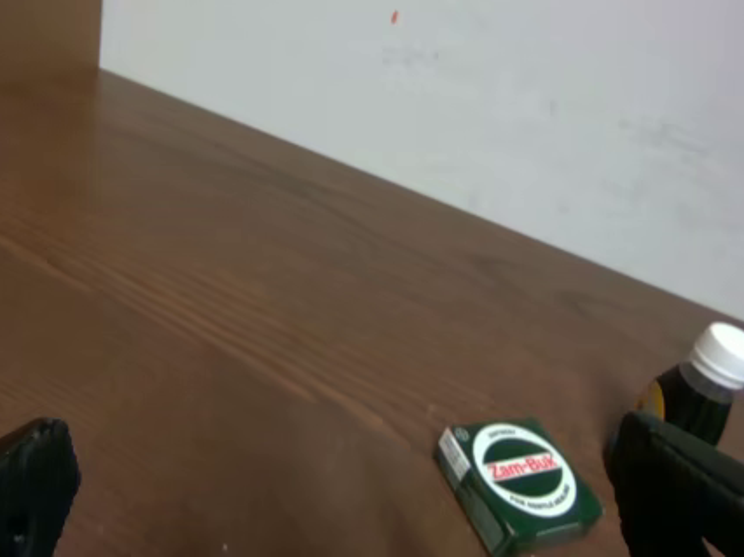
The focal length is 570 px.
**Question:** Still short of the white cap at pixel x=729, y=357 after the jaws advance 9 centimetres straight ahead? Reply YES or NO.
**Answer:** YES

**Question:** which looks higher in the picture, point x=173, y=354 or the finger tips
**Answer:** Point x=173, y=354

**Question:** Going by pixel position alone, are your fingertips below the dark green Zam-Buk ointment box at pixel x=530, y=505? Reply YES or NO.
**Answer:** NO

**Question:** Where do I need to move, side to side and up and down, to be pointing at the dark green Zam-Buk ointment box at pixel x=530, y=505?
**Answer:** 9.8 centimetres to the right and 16.5 centimetres down

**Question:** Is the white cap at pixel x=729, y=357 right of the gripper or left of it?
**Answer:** Right

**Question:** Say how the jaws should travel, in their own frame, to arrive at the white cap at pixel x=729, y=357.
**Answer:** 19.9 centimetres to the right, 10.2 centimetres down and 15.8 centimetres forward

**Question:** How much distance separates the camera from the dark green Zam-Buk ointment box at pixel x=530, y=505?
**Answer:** About 27.7 centimetres

